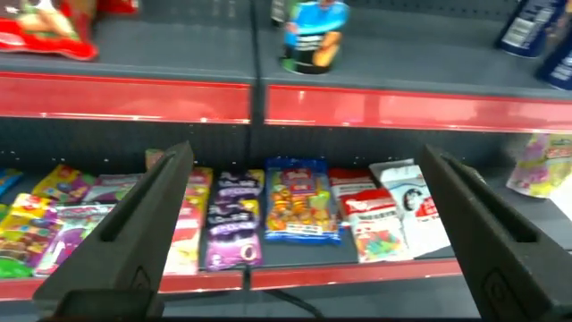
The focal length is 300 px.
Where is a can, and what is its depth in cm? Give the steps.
Position in the image: (318, 16)
Edge pixels: (283, 27), (339, 42)
Apparent size = √((339 - 283)² + (42 - 27)²) = 58 px
Real size ≈ 5.8 cm
Distance from the camera = focal length × real size / apparent size = 300 × 5.8 / 58 = 30.0 cm
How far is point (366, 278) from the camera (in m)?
0.64
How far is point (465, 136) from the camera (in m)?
0.81
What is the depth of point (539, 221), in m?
0.79
